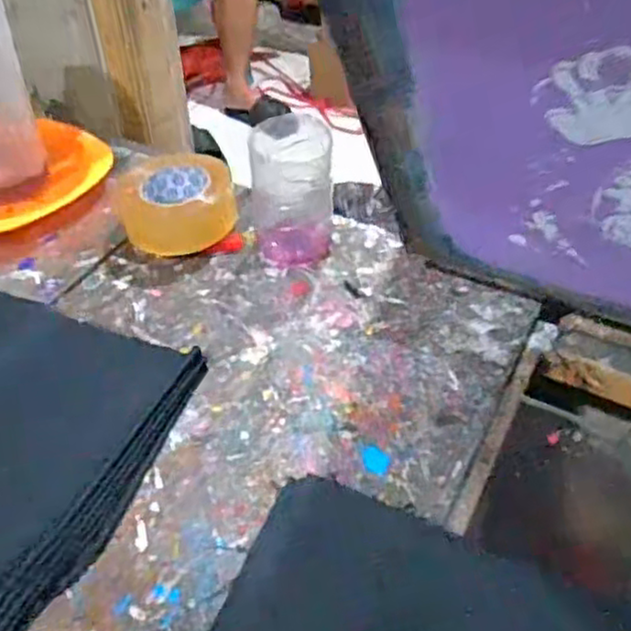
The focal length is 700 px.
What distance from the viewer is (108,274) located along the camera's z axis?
29.31 inches

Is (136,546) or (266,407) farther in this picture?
(266,407)

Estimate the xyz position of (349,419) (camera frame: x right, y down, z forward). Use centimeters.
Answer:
(2.9, 9.0, 60.7)

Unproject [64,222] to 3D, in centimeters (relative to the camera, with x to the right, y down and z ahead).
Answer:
(-28.4, -10.6, 78.7)

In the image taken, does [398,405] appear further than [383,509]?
Yes

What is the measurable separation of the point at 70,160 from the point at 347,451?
510 mm

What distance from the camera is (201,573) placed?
510 mm

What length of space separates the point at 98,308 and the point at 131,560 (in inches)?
11.20

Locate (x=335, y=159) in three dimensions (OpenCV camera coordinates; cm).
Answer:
(2.0, -15.8, 70.9)

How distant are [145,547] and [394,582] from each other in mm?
187

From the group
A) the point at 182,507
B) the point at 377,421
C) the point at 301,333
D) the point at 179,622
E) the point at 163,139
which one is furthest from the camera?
the point at 163,139

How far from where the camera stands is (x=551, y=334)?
26.91 inches

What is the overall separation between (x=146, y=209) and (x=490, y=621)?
0.539 meters

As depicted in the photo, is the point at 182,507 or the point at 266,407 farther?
the point at 266,407

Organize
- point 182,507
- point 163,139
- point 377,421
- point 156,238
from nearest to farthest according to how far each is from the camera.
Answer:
point 182,507, point 377,421, point 156,238, point 163,139

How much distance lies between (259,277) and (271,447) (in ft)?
0.690

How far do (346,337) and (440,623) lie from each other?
0.867 ft

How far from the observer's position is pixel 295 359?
657 millimetres

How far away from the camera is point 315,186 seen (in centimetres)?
71.5

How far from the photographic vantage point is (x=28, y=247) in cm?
76.5

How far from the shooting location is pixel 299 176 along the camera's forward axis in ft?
2.347

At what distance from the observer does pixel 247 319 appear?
692mm

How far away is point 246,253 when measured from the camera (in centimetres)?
76.2
